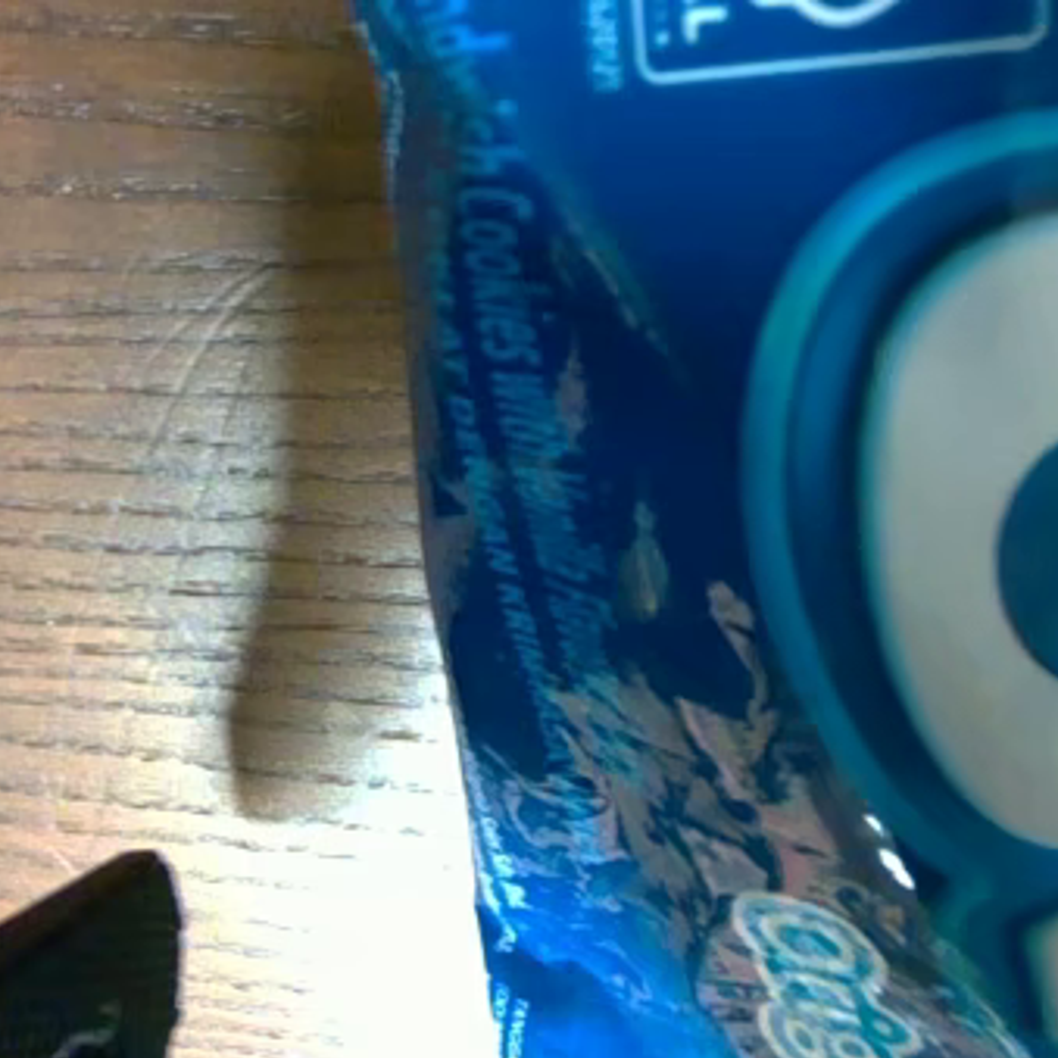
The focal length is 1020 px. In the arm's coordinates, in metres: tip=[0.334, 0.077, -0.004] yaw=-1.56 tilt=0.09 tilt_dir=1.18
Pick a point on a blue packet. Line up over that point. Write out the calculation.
Blue packet: pixel (912, 479)
Where the gripper would land: (606, 928)
Offset right in the picture ≈ 0.017 m
Offset up in the picture ≈ 0.055 m
Picture right, in the arm's axes = (cos(yaw), sin(yaw)) = (cos(-1.56), sin(-1.56)) = (0.011, -1.000)
Picture up, in the arm's axes = (-sin(yaw), cos(yaw)) = (1.000, 0.011)
Move = offset right × picture right + offset up × picture up = 0.017 × (0.011, -1.000) + 0.055 × (1.000, 0.011) = (0.055, -0.016) m
Target = tip + move = (0.334, 0.077) + (0.055, -0.016) = (0.389, 0.061) m
Distance to move = √(0.055² + (-0.016)²) = 0.057 m
Lined up before the move (within 0.02 m)? 0.057 ≥ 0.02, so no
